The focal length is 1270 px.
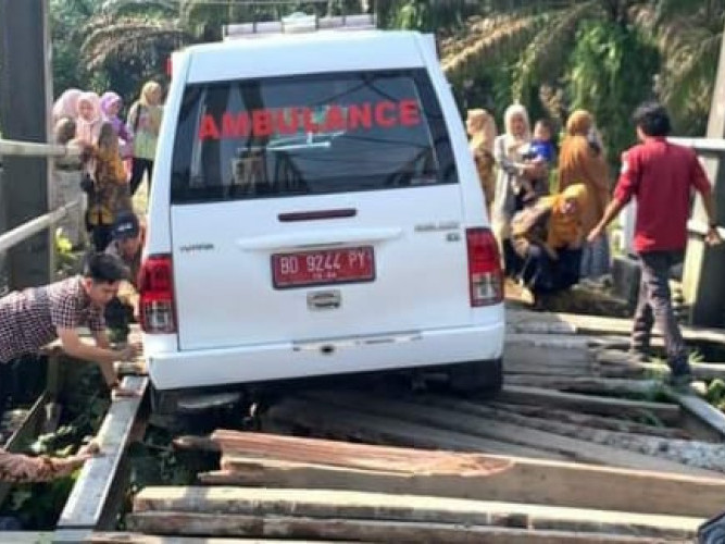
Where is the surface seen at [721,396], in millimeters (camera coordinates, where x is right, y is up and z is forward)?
(2161, -750, 7655)

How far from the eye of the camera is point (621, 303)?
32.4ft

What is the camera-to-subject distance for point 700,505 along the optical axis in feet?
17.0

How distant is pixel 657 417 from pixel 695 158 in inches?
64.3

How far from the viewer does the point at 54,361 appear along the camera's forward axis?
8.14 meters

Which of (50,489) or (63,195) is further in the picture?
(63,195)

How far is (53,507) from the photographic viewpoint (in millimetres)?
6865

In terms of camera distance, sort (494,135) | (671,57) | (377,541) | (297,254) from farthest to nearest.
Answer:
(671,57)
(494,135)
(297,254)
(377,541)

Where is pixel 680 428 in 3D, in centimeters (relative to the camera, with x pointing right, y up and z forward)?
(171, -84, 682)

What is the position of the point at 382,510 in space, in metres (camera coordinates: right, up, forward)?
(0.08, -0.95, 5.06)

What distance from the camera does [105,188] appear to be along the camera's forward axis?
9.66 metres

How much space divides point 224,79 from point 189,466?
1.99 metres

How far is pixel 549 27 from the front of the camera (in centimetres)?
2538

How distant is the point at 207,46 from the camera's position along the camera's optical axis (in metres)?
6.25

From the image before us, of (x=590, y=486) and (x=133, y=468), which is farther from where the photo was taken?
(x=133, y=468)

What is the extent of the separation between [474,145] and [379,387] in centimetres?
397

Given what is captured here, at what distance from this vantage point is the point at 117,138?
10.6 m

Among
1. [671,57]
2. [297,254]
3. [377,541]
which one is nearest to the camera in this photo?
[377,541]

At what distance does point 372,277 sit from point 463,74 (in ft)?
67.2

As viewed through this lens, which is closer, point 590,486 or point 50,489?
point 590,486

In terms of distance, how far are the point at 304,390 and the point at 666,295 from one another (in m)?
2.39

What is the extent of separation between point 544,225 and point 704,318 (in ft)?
4.33

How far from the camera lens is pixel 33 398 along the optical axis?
840cm
